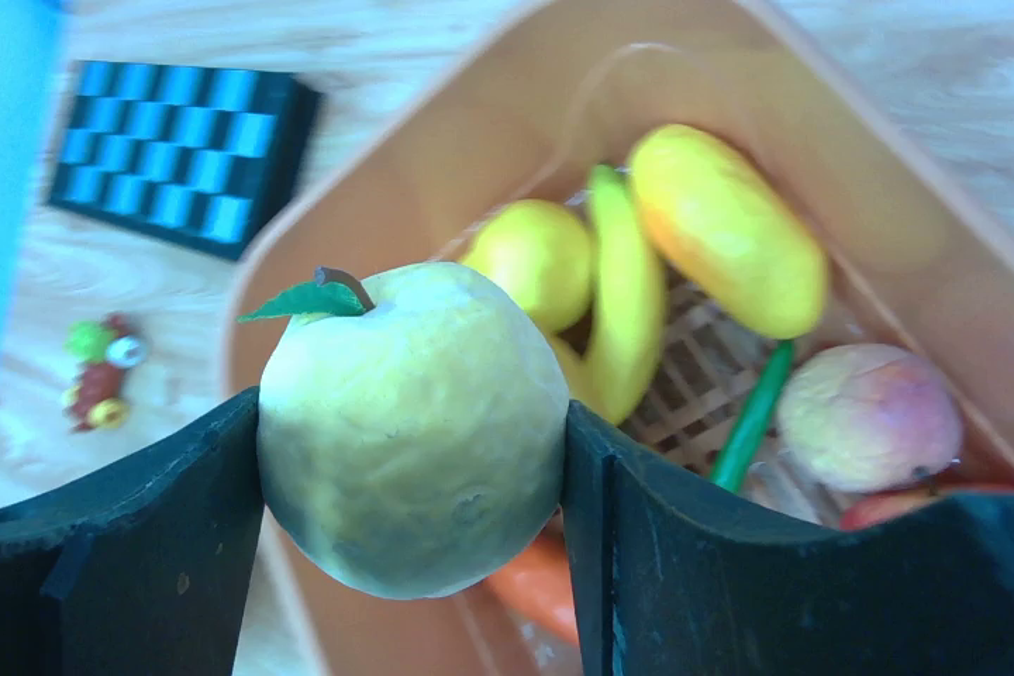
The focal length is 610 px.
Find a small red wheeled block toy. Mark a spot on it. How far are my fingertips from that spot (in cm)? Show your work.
Where the fingertips would meet: pixel (414, 407), depth ≈ 14.9 cm
Small red wheeled block toy: pixel (107, 345), depth ≈ 56.0 cm
Forward = object depth - fingertip depth = 56.0 - 14.9 = 41.1 cm
Right of the fingertips ≈ -30.3 cm
Down from the fingertips ≈ -0.7 cm
Straight-line distance = √(forward² + right² + down²) = √(41.1² + (-30.3)² + (-0.7)²) = 51.1 cm
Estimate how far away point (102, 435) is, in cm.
59.7
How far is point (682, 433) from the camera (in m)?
0.32
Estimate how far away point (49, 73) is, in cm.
75.9
